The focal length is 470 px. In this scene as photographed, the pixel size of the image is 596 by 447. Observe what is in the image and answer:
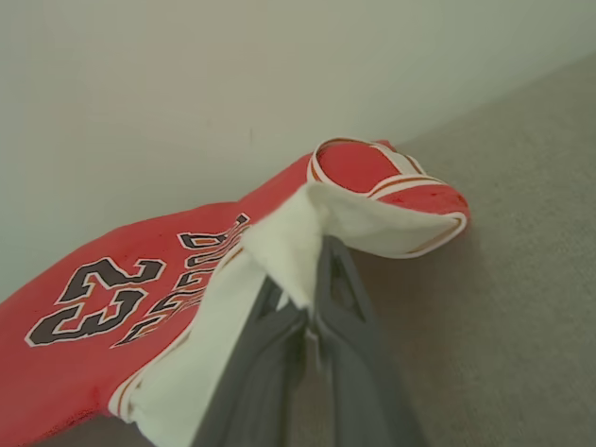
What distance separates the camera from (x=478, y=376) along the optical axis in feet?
0.613

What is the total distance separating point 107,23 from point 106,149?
0.455ft

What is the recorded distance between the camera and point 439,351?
203mm

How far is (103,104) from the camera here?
0.476 meters

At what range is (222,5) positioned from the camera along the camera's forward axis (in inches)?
16.35

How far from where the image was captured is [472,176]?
27.2 cm

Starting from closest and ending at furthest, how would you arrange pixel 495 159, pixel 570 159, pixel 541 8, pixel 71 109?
pixel 570 159 → pixel 495 159 → pixel 541 8 → pixel 71 109

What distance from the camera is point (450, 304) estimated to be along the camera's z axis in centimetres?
21.6

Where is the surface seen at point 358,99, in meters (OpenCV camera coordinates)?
(0.063, -0.129, 0.476)

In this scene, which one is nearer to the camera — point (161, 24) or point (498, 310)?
point (498, 310)

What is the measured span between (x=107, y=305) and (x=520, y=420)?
0.239 metres

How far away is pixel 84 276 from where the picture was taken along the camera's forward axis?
1.099 ft

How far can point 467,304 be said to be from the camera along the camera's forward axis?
211 millimetres

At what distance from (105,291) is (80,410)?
0.381 feet

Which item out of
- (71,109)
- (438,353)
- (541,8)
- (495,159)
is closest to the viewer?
(438,353)

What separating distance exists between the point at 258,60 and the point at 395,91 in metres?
0.142

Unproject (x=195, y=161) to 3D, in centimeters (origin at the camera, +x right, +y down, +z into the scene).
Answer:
(-11.3, -6.9, 52.2)

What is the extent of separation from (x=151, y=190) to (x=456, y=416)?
445 mm

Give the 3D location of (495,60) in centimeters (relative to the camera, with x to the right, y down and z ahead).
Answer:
(19.8, -16.4, 44.7)

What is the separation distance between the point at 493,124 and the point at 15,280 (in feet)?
2.029

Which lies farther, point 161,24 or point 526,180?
point 161,24

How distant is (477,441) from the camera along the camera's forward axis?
0.172m

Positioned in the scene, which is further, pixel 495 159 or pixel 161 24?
pixel 161 24
